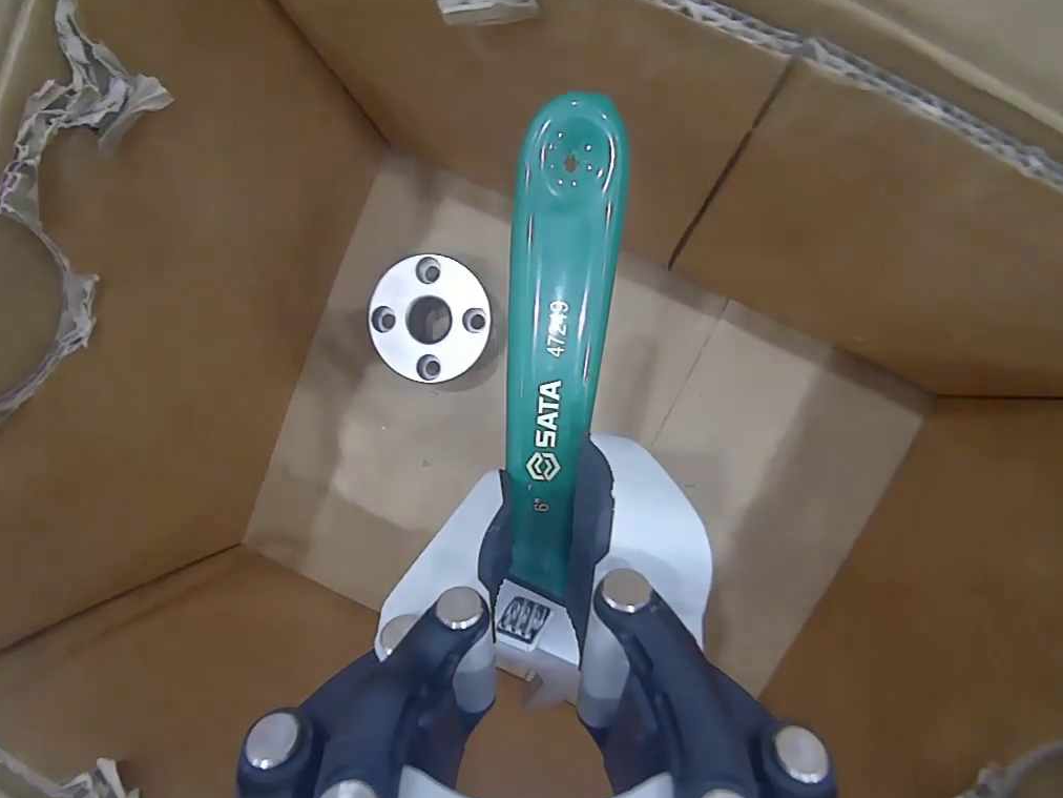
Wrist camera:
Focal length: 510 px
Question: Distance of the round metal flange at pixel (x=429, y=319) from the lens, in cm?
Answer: about 23 centimeters

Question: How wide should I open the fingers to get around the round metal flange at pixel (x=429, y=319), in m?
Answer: about 0.06 meters

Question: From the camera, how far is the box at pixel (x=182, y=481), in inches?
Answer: about 9 inches

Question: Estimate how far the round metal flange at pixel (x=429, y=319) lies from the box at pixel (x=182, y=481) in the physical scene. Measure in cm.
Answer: about 13 centimeters

